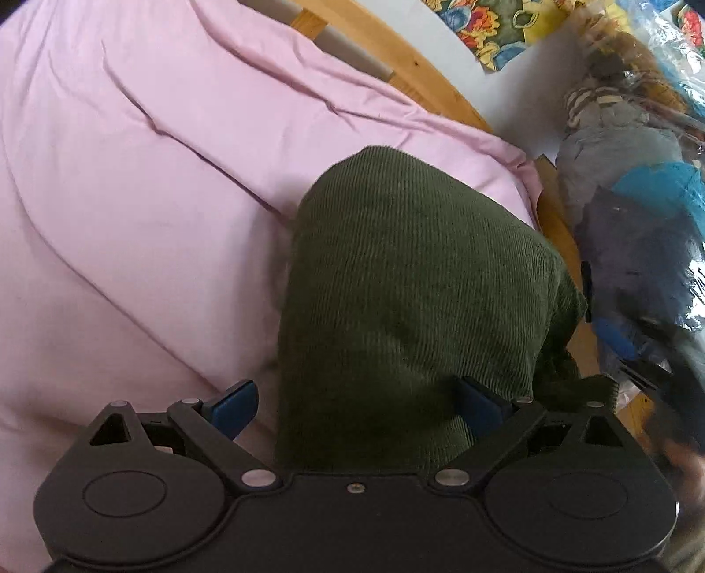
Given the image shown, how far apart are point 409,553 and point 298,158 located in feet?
1.12

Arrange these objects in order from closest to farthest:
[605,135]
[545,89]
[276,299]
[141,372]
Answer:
[141,372] < [276,299] < [605,135] < [545,89]

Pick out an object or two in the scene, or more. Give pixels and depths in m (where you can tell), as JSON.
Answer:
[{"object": "clear plastic bag", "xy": [638, 211]}, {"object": "green corduroy garment", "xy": [409, 300]}, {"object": "pink sheet", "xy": [131, 198], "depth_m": 0.176}]

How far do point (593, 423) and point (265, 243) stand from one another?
9.58 inches

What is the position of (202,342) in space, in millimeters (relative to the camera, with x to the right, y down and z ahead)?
(-87, 23, 173)

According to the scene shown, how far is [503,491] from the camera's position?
0.05 m

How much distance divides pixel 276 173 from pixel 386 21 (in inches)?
16.17

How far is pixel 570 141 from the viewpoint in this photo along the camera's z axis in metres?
0.45

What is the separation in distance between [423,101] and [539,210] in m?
0.33

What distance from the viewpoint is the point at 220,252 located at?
21.7cm

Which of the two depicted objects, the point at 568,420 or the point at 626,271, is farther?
the point at 626,271

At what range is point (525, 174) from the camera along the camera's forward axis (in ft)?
1.82

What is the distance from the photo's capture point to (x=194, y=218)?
0.21m

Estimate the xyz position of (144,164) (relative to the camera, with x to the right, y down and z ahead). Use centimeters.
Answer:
(-15.9, -10.4, 19.5)

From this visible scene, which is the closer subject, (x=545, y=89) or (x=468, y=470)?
(x=468, y=470)

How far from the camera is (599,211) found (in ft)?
1.28

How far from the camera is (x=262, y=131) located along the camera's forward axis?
0.979 ft

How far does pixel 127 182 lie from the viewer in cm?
17.8
